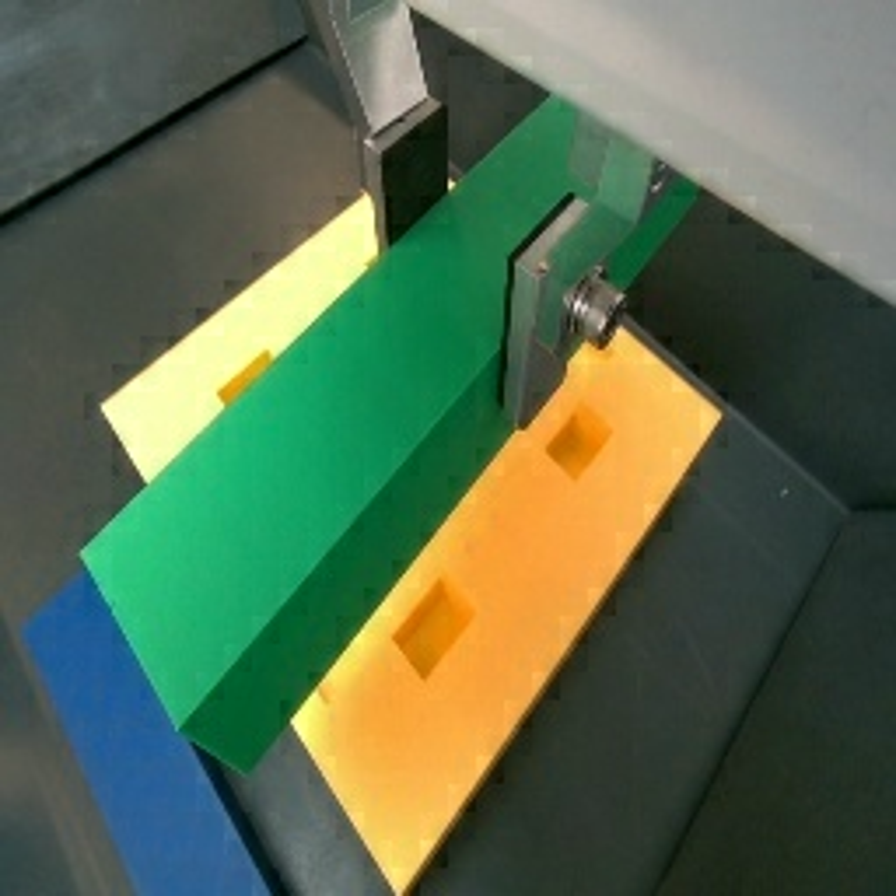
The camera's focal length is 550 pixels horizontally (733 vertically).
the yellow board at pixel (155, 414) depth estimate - 27.9 cm
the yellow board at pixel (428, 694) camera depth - 22.4 cm
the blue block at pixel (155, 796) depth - 22.1 cm
